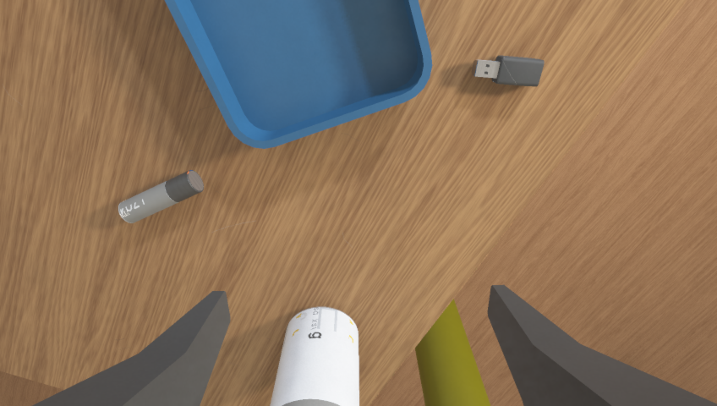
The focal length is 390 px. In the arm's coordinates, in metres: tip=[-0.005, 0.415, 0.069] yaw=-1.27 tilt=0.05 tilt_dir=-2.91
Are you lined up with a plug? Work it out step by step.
Plug: pixel (510, 70)
Going straight down, the gripper lands at: (356, 146)
Error right in the image ≈ 0.080 m
Error up in the image ≈ 0.042 m
Image right, in the arm's axes = (cos(yaw), sin(yaw)) = (cos(-1.27), sin(-1.27)) = (0.296, -0.955)
Image up, in the arm's axes = (-sin(yaw), cos(yaw)) = (0.955, 0.296)
Move = error right × image right + error up × image up = 0.080 × (0.296, -0.955) + 0.042 × (0.955, 0.296) = (0.064, -0.064) m
New position = tip + move = (-0.005, 0.415) + (0.064, -0.064) = (0.059, 0.351) m
Length of the move = √(0.064² + (-0.064)²) = 0.091 m
Lined up (within 0.02 m)? 0.091 ≥ 0.02, so no
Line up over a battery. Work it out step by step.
Battery: pixel (161, 196)
Going straight down, the gripper lands at: (356, 146)
Error right in the image ≈ -0.114 m
Error up in the image ≈ -0.022 m
Image right, in the arm's axes = (cos(yaw), sin(yaw)) = (cos(-1.27), sin(-1.27)) = (0.296, -0.955)
Image up, in the arm's axes = (-sin(yaw), cos(yaw)) = (0.955, 0.296)
Move = error right × image right + error up × image up = -0.114 × (0.296, -0.955) + (-0.022) × (0.955, 0.296) = (-0.055, 0.102) m
New position = tip + move = (-0.005, 0.415) + (-0.055, 0.102) = (-0.060, 0.517) m
Length of the move = √((-0.055)² + 0.102²) = 0.116 m
Lined up already (within 0.02 m)? 0.116 ≥ 0.02, so no
